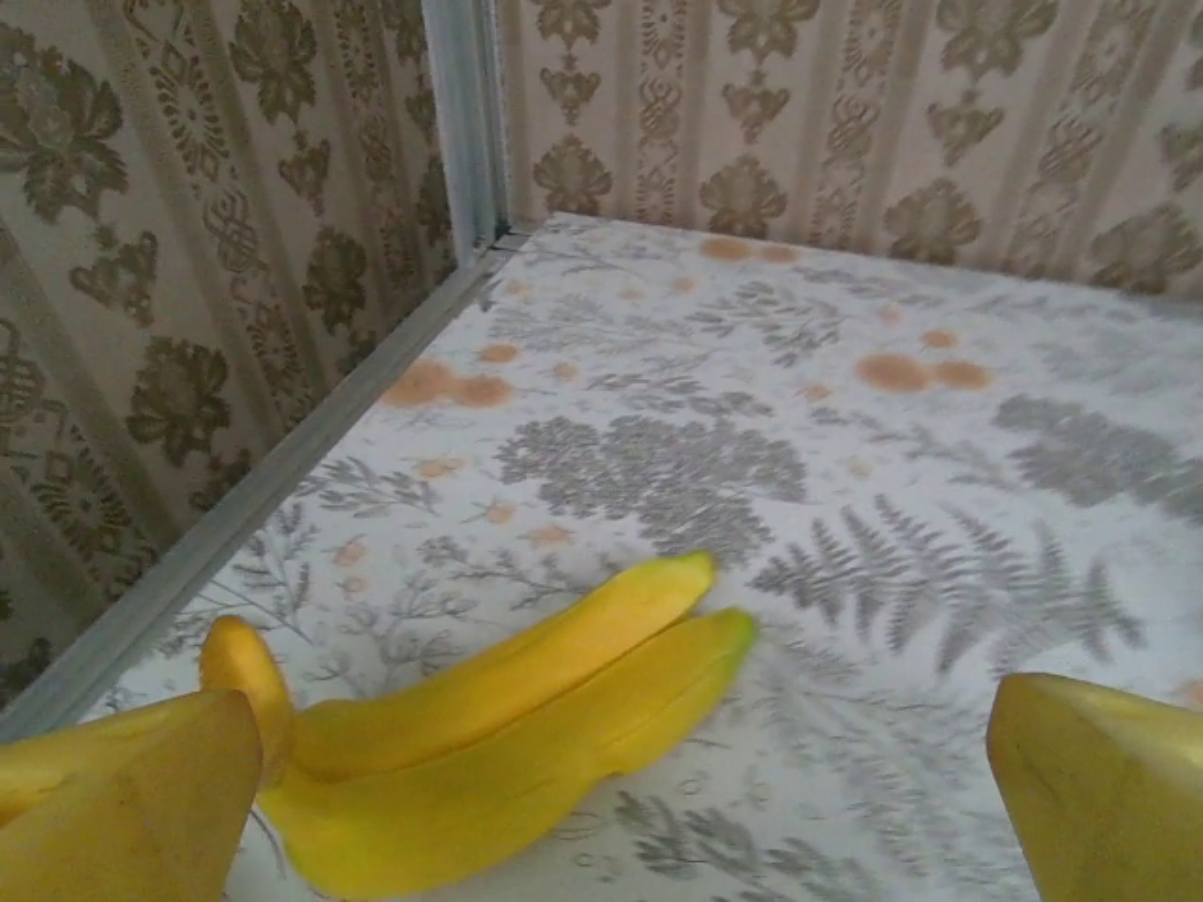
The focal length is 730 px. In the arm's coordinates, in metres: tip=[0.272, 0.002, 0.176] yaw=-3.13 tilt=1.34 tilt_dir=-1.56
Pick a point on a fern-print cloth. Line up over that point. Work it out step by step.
Fern-print cloth: at (933, 468)
Spot straight below the gripper: below the picture
Gap right in the picture ≈ 0.166 m
Gap up in the picture ≈ 0.233 m
Picture right, in the arm's axes = (cos(yaw), sin(yaw)) = (cos(-3.13), sin(-3.13)) = (-1.000, -0.012)
Picture up, in the arm's axes = (-sin(yaw), cos(yaw)) = (0.012, -1.000)
Move = gap right × picture right + gap up × picture up = 0.166 × (-1.000, -0.012) + 0.233 × (0.012, -1.000) = (-0.163, -0.235) m
Goal = tip + move = (0.272, 0.002) + (-0.163, -0.235) = (0.109, -0.233) m
Distance to move = √((-0.163)² + (-0.235)²) = 0.286 m
Lined up already (within 0.02 m)? 0.286 ≥ 0.02, so no
